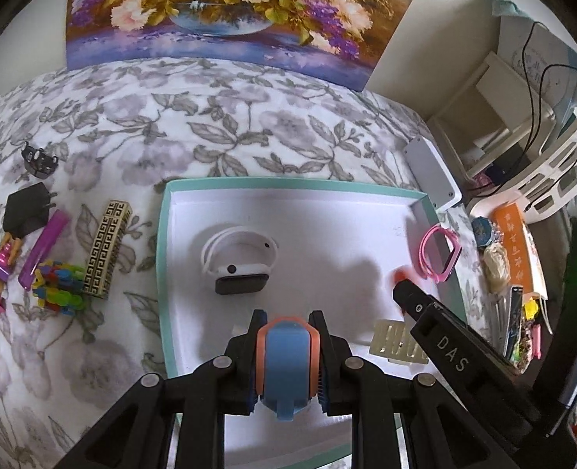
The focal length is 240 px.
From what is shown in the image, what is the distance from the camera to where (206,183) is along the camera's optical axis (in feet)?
0.591

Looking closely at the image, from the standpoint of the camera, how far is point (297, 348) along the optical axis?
3.00 inches

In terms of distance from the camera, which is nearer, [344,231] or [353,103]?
[344,231]

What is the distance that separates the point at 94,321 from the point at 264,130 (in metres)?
0.258

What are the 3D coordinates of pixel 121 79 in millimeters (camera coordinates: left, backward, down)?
(249, -238, -243)

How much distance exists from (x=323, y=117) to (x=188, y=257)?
25.0 centimetres

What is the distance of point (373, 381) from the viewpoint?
61 mm

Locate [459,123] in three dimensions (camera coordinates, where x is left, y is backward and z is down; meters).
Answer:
(-0.479, -0.497, -0.324)

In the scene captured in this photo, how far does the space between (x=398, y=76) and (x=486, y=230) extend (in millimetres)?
371

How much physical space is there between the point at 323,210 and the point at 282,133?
11.0cm

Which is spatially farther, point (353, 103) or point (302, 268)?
point (353, 103)

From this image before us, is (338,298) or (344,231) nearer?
(338,298)

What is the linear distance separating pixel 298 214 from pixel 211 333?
12.9cm

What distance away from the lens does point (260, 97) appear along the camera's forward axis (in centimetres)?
28.3

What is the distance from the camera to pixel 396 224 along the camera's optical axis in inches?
10.32

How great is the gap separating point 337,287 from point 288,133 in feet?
0.610

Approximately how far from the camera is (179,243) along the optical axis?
17.7 cm

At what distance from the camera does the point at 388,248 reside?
242mm

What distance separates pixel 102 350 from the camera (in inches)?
4.85

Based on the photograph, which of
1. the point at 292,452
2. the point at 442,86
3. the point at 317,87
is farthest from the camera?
the point at 442,86

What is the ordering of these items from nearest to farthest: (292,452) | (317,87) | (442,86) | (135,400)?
(135,400)
(292,452)
(317,87)
(442,86)

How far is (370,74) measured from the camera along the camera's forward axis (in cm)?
35.3

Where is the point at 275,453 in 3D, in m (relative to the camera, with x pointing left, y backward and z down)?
(0.009, -0.127, 0.168)
